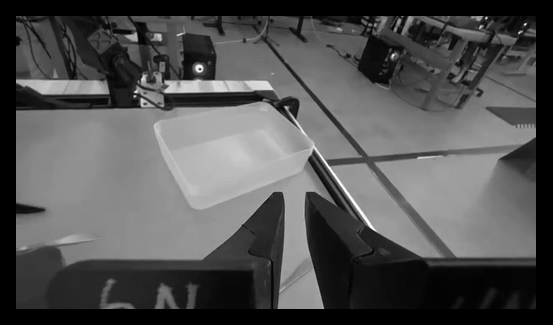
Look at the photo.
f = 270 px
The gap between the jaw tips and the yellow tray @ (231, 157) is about 44.4 cm.
